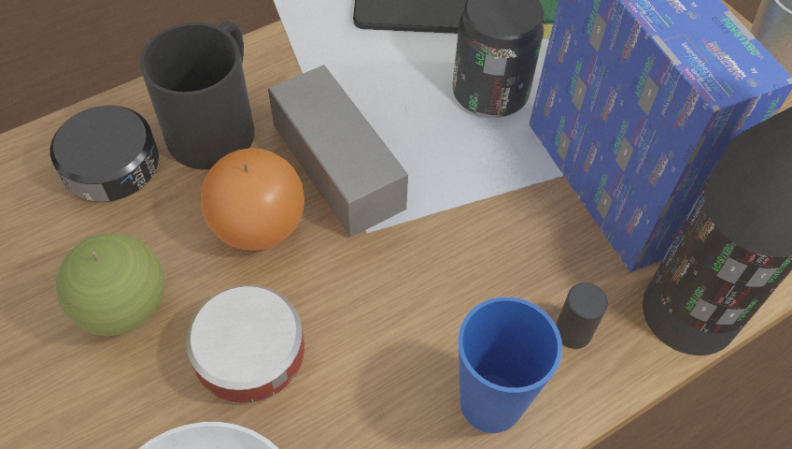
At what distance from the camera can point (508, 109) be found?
757 mm

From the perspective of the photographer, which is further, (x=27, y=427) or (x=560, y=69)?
(x=560, y=69)

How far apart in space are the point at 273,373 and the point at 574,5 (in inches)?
13.81

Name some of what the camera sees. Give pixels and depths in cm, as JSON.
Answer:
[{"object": "mug", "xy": [205, 111], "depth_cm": 67.0}, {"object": "cylinder", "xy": [581, 314], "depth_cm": 60.1}]

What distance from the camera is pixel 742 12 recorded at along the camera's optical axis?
176.2 centimetres

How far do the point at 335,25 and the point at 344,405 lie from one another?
0.397 meters

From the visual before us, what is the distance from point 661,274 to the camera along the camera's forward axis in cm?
62.1

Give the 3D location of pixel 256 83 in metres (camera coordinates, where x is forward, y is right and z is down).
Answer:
(0.788, -0.133, -0.134)

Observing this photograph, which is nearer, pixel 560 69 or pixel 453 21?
pixel 560 69

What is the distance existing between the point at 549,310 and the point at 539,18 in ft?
0.798

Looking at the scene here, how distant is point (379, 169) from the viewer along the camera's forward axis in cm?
66.9

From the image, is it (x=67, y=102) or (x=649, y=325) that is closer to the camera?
(x=649, y=325)

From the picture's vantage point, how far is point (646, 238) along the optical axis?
2.094 feet

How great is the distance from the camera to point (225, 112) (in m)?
0.684

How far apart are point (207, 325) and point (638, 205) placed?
337 mm

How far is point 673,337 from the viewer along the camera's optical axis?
0.635 metres

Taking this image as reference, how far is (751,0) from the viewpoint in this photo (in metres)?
1.783

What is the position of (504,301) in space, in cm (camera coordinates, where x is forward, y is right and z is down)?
(54.9, 7.2, 5.1)
